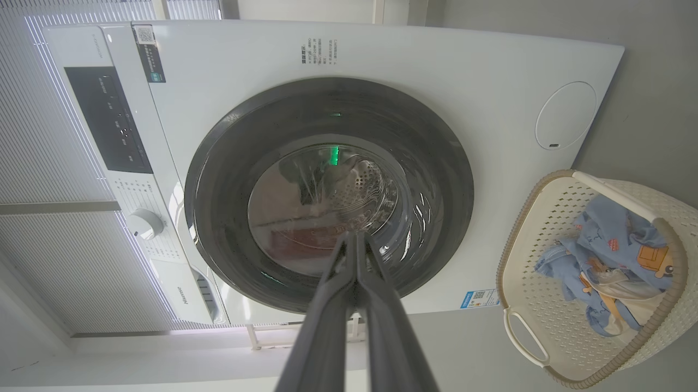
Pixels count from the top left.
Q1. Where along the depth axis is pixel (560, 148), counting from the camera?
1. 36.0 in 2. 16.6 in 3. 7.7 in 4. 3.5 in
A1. 2

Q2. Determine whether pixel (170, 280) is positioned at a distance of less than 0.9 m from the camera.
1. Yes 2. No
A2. 1

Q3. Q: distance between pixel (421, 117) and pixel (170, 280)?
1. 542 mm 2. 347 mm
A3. 1

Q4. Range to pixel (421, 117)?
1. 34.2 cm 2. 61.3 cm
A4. 1

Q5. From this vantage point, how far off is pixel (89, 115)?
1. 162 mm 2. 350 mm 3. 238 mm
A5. 2

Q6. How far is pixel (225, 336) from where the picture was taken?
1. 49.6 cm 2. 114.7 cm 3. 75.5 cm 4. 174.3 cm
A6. 4

